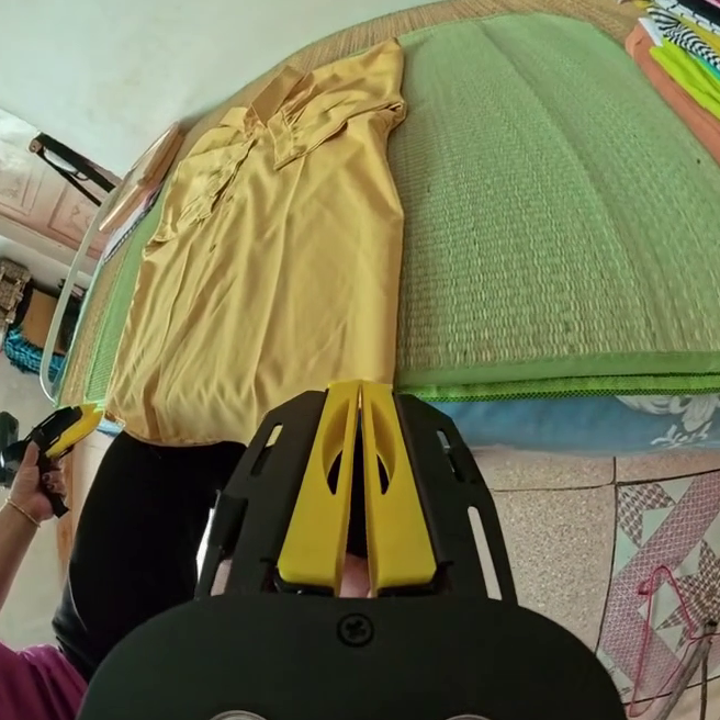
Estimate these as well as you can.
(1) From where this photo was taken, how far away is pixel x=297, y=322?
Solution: It's about 0.255 meters away.
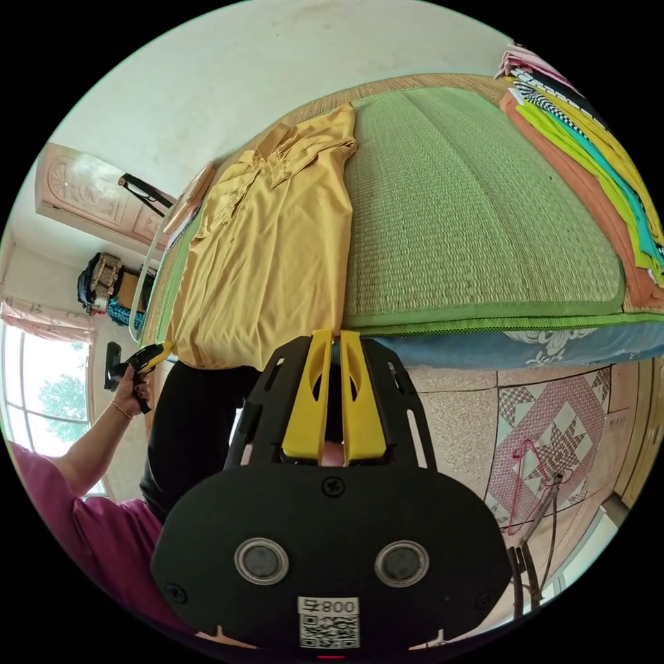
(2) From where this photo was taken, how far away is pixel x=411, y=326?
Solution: It's about 0.163 meters away.
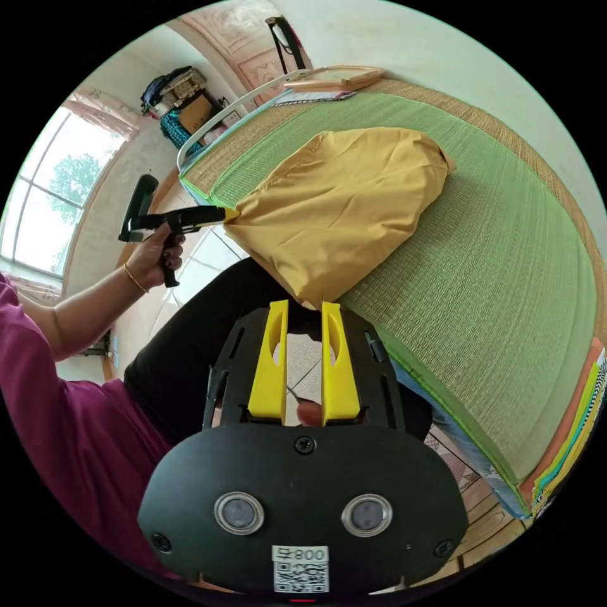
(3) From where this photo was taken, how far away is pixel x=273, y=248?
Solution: It's about 0.223 meters away.
